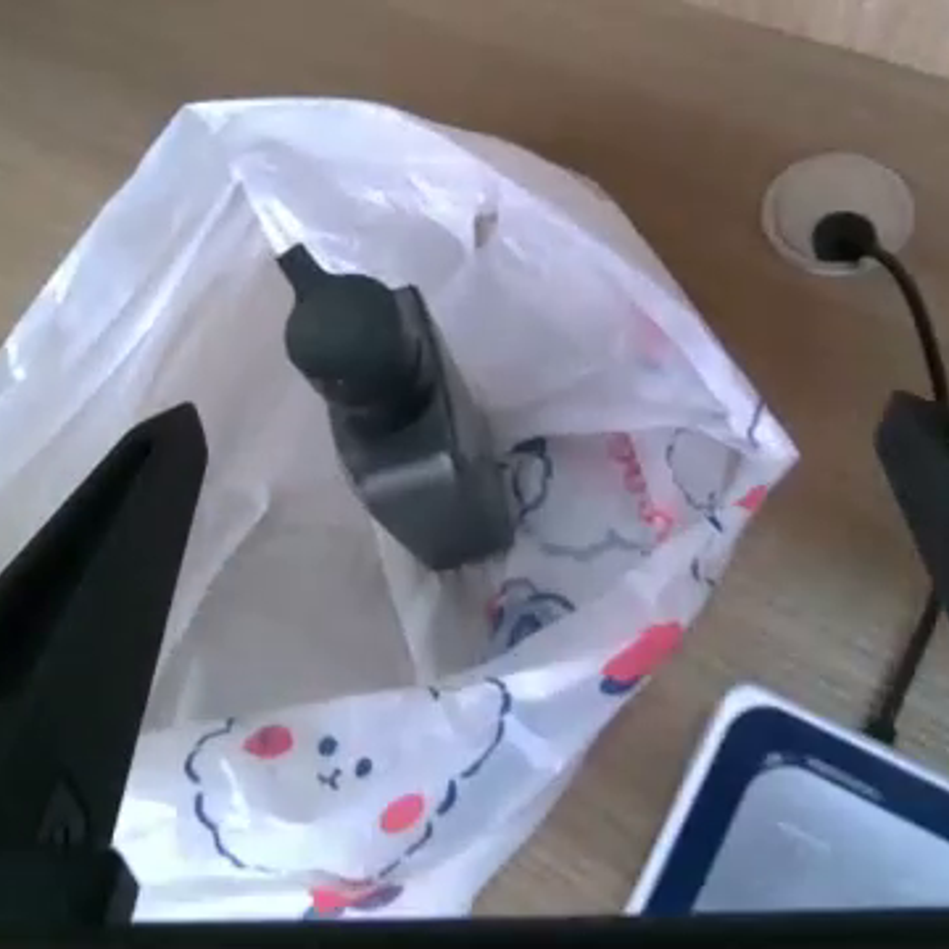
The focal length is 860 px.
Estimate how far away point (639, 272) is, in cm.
27.8
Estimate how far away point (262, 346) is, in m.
0.348
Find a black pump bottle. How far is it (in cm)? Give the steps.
Pixel: (396, 433)
Edge pixels: (332, 431), (455, 371)
Apparent span = √((455 - 332)² + (431 - 371)²) = 137 px
Physical span ≈ 4.0 cm
Distance = focal length · physical span / apparent span = 860 · 4.0 / 137 = 25.1 cm
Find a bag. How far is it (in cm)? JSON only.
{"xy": [288, 765], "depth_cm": 23.6}
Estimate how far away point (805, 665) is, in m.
0.287
